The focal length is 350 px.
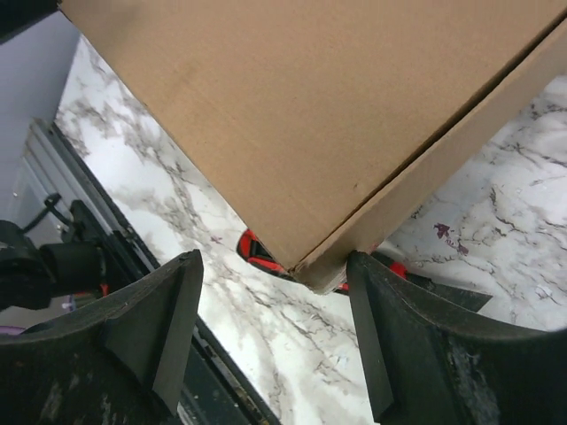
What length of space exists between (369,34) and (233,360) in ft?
0.945

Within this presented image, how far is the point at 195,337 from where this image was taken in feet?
1.154

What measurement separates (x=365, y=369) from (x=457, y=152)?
0.097 metres

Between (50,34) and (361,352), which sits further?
(50,34)

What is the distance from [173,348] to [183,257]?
1.37 inches

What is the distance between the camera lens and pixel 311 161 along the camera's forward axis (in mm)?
140

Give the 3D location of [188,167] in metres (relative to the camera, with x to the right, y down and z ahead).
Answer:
(-0.099, -0.048, 0.350)

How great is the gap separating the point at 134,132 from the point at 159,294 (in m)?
0.350

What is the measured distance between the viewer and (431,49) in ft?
0.446

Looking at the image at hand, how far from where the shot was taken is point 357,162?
0.134m

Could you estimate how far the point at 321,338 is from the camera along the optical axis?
269 mm

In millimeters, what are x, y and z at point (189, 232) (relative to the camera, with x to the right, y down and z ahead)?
(-98, 18, 351)

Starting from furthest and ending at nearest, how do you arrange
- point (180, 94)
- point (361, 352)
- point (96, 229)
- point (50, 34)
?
point (50, 34)
point (96, 229)
point (180, 94)
point (361, 352)

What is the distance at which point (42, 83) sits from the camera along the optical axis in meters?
0.527

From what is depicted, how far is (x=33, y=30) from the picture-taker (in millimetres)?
479

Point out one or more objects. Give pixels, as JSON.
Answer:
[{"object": "red box cutter", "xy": [258, 251]}]

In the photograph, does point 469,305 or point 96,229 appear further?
point 96,229

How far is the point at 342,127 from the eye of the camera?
140 mm
